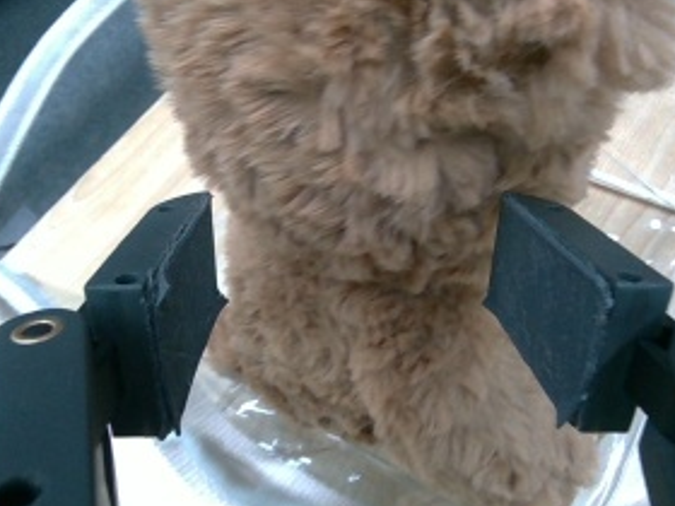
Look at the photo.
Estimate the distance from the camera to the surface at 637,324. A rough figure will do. Approx. 3 inches
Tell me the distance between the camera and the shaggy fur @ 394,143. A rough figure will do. Approx. 4 inches
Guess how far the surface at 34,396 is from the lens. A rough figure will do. Approx. 2 inches
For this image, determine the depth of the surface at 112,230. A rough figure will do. Approx. 15 inches
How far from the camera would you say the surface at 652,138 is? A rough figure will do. Approx. 13 inches
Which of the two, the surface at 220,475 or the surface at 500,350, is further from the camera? The surface at 220,475
